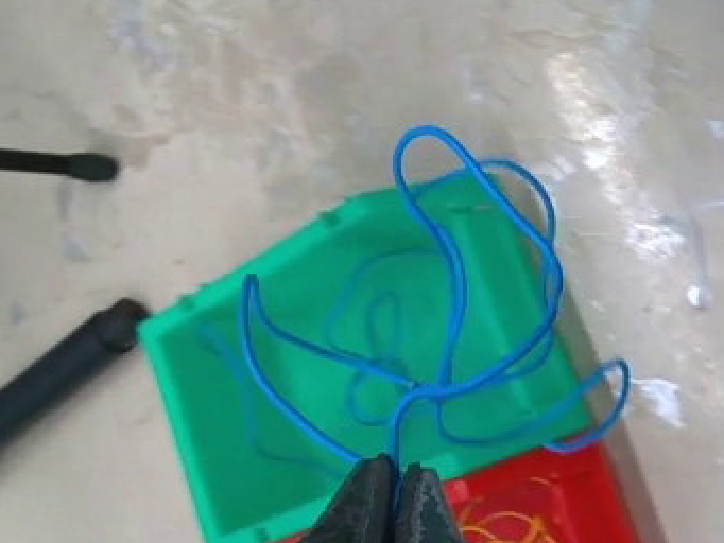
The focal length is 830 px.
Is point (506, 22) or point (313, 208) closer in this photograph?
point (506, 22)

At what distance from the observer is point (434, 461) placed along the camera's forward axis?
0.319 m

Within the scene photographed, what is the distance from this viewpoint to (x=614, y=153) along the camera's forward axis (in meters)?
0.365

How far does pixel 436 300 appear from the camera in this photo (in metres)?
0.409

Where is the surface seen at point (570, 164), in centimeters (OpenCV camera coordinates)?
(9.5, -4.9, 37.6)

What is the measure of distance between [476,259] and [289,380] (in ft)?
0.489

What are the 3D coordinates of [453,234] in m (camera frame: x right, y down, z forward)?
(0.040, -0.016, 0.356)

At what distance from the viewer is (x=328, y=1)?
0.452 meters

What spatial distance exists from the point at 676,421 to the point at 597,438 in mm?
39

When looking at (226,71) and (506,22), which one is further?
(226,71)

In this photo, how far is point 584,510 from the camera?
325mm

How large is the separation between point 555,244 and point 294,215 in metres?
0.151

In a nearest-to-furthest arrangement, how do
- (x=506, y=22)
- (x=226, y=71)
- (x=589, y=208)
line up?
(x=589, y=208)
(x=506, y=22)
(x=226, y=71)

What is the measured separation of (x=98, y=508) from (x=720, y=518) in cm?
38.8

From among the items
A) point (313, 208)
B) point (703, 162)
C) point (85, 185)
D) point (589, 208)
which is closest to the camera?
point (703, 162)

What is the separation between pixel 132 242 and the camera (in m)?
0.528

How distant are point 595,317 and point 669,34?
126mm

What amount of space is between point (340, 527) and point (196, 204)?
409 millimetres

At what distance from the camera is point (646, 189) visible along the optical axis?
356 mm

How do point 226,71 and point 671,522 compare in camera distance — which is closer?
point 671,522

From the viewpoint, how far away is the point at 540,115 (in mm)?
385

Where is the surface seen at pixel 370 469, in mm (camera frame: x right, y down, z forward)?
(1, 33, 136)

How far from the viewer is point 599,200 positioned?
1.207 feet
